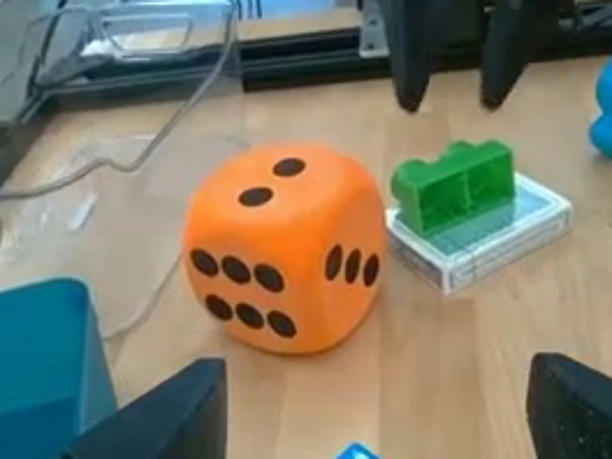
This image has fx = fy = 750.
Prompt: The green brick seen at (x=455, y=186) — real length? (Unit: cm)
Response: 6.7 centimeters

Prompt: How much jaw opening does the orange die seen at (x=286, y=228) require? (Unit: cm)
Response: 9.9 centimeters

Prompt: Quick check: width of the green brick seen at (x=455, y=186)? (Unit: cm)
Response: 4.0 centimeters

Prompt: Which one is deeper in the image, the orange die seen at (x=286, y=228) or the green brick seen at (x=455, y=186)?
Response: the green brick

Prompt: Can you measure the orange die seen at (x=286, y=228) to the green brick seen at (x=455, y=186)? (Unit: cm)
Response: 11.7 centimeters

